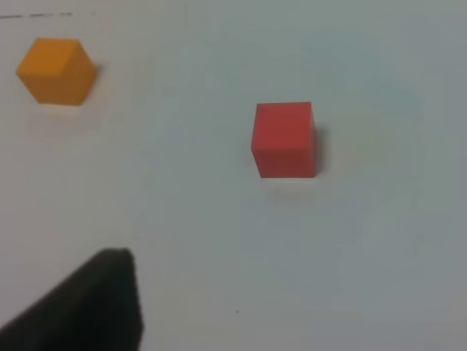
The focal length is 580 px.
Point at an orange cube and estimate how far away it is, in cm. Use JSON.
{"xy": [55, 70], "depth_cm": 46.7}
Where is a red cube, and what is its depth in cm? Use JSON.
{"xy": [284, 139], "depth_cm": 39.4}
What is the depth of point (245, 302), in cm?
36.7
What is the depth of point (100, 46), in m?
0.539
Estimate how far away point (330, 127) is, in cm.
44.7
